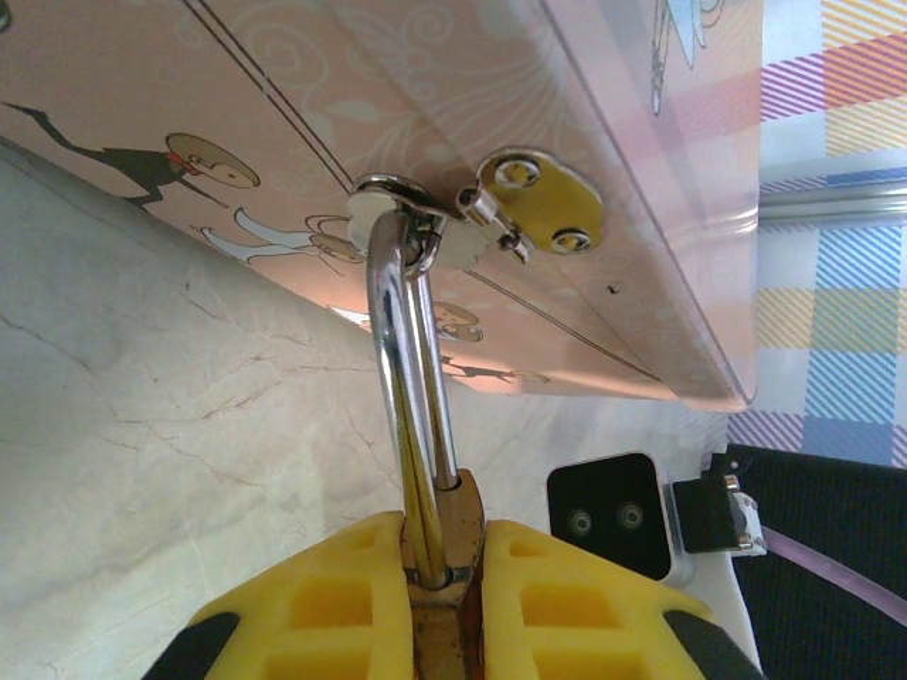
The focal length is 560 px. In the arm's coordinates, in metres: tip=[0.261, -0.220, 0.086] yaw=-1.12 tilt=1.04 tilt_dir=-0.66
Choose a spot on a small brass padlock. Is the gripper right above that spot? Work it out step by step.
Small brass padlock: at (455, 527)
Going straight down, the gripper lands at: (210, 485)
Error right in the image ≈ -0.012 m (measured in the arm's xy plane; from this camera angle, the point appears right of the landing spot)
Error up in the image ≈ 0.010 m (measured in the arm's xy plane; from this camera angle, the point appears below the landing spot)
Image right, in the arm's axes = (cos(yaw), sin(yaw)) = (cos(-1.12), sin(-1.12)) = (0.436, -0.900)
Image up, in the arm's axes = (-sin(yaw), cos(yaw)) = (0.900, 0.436)
Move = error right × image right + error up × image up = -0.012 × (0.436, -0.900) + 0.010 × (0.900, 0.436) = (0.004, 0.015) m
Target = tip + move = (0.261, -0.220) + (0.004, 0.015) = (0.265, -0.205) m
Length of the move = √(0.004² + 0.015²) = 0.016 m
Lined up (within 0.02 m)? 0.016 < 0.02, so yes
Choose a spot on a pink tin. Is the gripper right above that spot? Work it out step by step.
Pink tin: at (425, 98)
Going straight down, the gripper lands at: (210, 485)
Error right in the image ≈ -0.030 m (measured in the arm's xy plane; from this camera angle, the point appears right of the landing spot)
Error up in the image ≈ 0.061 m
Image right, in the arm's axes = (cos(yaw), sin(yaw)) = (cos(-1.12), sin(-1.12)) = (0.436, -0.900)
Image up, in the arm's axes = (-sin(yaw), cos(yaw)) = (0.900, 0.436)
Move = error right × image right + error up × image up = -0.030 × (0.436, -0.900) + 0.061 × (0.900, 0.436) = (0.042, 0.054) m
Target = tip + move = (0.261, -0.220) + (0.042, 0.054) = (0.303, -0.166) m
Length of the move = √(0.042² + 0.054²) = 0.068 m
Lined up (within 0.02 m)? 0.068 ≥ 0.02, so no
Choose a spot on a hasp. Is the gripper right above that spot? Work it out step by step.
Hasp: at (386, 201)
Going straight down, the gripper lands at: (210, 485)
Error right in the image ≈ -0.020 m (measured in the arm's xy plane; from this camera angle, the point appears right of the landing spot)
Error up in the image ≈ 0.054 m
Image right, in the arm's axes = (cos(yaw), sin(yaw)) = (cos(-1.12), sin(-1.12)) = (0.436, -0.900)
Image up, in the arm's axes = (-sin(yaw), cos(yaw)) = (0.900, 0.436)
Move = error right × image right + error up × image up = -0.020 × (0.436, -0.900) + 0.054 × (0.900, 0.436) = (0.040, 0.042) m
Target = tip + move = (0.261, -0.220) + (0.040, 0.042) = (0.301, -0.178) m
Length of the move = √(0.040² + 0.042²) = 0.058 m
Lined up (within 0.02 m)? 0.058 ≥ 0.02, so no
